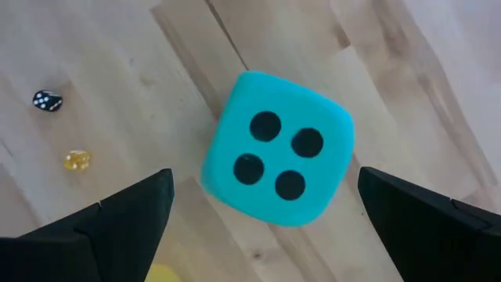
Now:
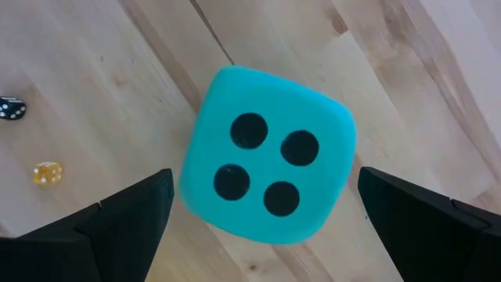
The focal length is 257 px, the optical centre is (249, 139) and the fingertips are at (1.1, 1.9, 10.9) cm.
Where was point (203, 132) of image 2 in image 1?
[226, 126]
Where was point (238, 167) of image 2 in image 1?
[254, 156]
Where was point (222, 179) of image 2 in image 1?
[241, 166]
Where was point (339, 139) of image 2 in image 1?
[340, 136]
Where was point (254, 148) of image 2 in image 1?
[268, 141]
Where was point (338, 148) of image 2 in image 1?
[339, 144]
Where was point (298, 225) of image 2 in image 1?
[303, 208]
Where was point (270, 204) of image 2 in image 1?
[280, 189]
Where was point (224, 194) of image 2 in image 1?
[242, 179]
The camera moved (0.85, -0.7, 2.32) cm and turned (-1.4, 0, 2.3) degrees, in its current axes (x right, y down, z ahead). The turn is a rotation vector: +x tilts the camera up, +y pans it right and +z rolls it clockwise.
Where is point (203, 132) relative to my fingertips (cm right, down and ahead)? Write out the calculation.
Same point in image 1: (226, 126)
Lens distortion: small
Without the rotation = (226, 126) rotated by (1.4, 0, -2.3) degrees = (225, 121)
Disparity in x = 225 - 203 = 22 px
Pixels from centre = 225 - 249 = -24 px
Depth = (focal length * move right - pixels from centre * move ahead) / disparity = (257 * 0.85 - (-24) * 2.32) / 22 = (218.45 - (-55.68)) / 22 = 274.13 / 22 = 12.5 cm
Right of the camera = (x - centre x) * depth / focal length = (203 - 249) * 12.5 / 257 = -2.2 cm
Down from the camera = (y - centre y) * depth / focal length = (132 - 139) * 12.5 / 257 = -0.3 cm
From the fingertips = (right, down, depth) - fingertips = (-2.2, -0.3, 12.5) - (1.1, 1.9, 10.9) = (-3.3, -2.2, 1.6) cm
Is that point where the fingertips would close? no
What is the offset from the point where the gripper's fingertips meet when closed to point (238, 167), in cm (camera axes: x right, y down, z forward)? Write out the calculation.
Same point in image 1: (254, 156)
Lens distortion: small
Without the rotation = (254, 156) rotated by (1.4, 0, -2.3) degrees = (255, 149)
Disparity in y = 149 - 167 = -18 px
Pixels from centre = 149 - 139 = 10 px
Depth = (focal length * move down - pixels from centre * move ahead) / disparity = (257 * (-0.7) - 10 * 2.32) / (-18) = (-179.9 - 23.2) / (-18) = -203.1 / (-18) = 11.3 cm
Right of the camera = (x - centre x) * depth / focal length = (238 - 249) * 11.3 / 257 = -0.5 cm
Down from the camera = (y - centre y) * depth / focal length = (167 - 139) * 11.3 / 257 = 1.2 cm
From the fingertips = (right, down, depth) - fingertips = (-0.5, 1.2, 11.3) - (1.1, 1.9, 10.9) = (-1.6, -0.7, 0.4) cm
Is that point where the fingertips would close? maybe
